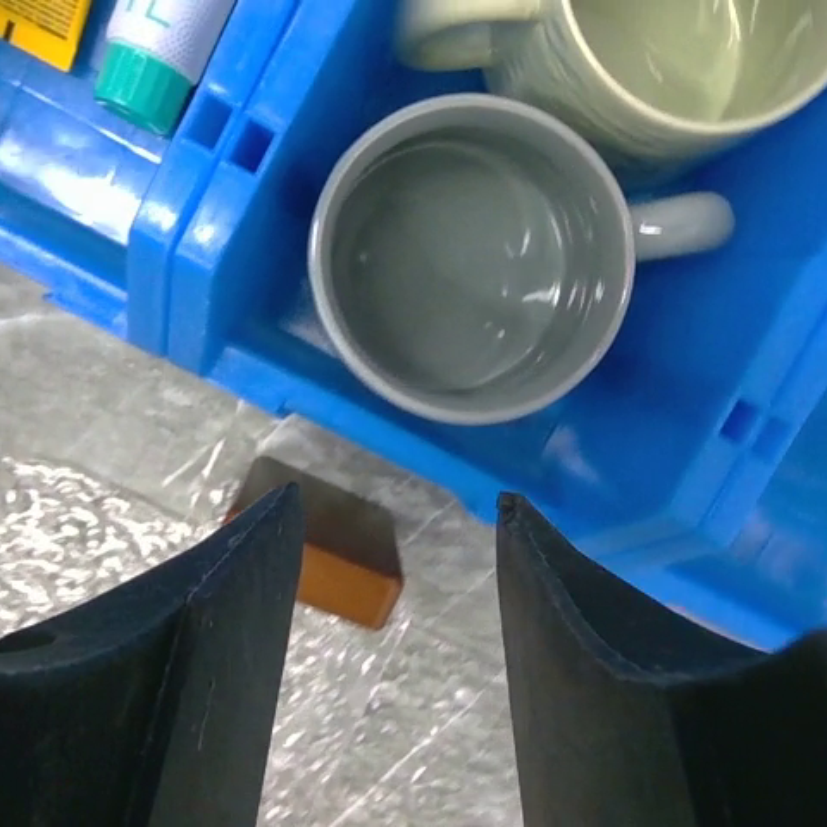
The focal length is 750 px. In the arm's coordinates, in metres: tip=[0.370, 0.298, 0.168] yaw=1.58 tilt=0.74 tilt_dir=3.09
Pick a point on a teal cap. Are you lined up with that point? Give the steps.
Teal cap: at (143, 90)
Spot straight below the gripper: (390, 427)
Gap right in the image: about -0.081 m
Gap up in the image: about 0.110 m
Image right, in the arm's axes = (cos(yaw), sin(yaw)) = (cos(1.58), sin(1.58)) = (-0.009, 1.000)
Image up, in the arm's axes = (-sin(yaw), cos(yaw)) = (-1.000, -0.009)
Move = gap right * image right + gap up * image up = -0.081 * (-0.009, 1.000) + 0.110 * (-1.000, -0.009) = (-0.109, -0.082) m
Goal = tip + move = (0.370, 0.298) + (-0.109, -0.082) = (0.261, 0.216) m
Distance to move = sqrt((-0.109)^2 + (-0.082)^2) = 0.136 m
Lined up (within 0.02 m)? 0.136 >= 0.02, so no
